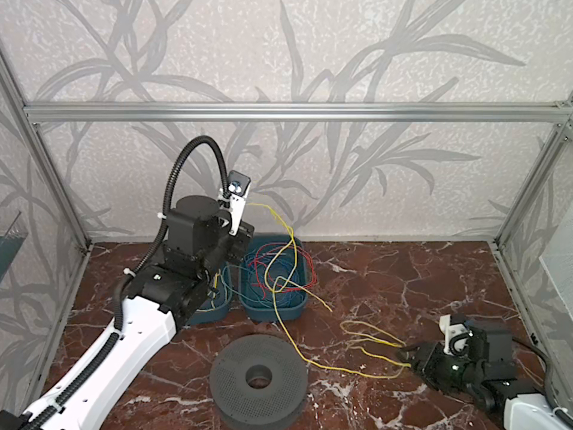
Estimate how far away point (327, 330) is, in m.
1.056
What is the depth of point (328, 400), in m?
0.937
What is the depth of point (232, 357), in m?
0.932
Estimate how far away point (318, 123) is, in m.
1.020
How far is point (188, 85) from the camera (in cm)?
94.5
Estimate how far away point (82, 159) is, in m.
1.078
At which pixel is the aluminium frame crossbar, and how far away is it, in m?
(38, 112), 0.953 m
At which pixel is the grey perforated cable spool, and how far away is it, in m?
(258, 382), 0.959 m
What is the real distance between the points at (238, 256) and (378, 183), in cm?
59.1
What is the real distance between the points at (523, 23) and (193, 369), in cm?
97.2
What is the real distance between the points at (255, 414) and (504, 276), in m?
0.780
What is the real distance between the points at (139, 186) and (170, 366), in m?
0.478
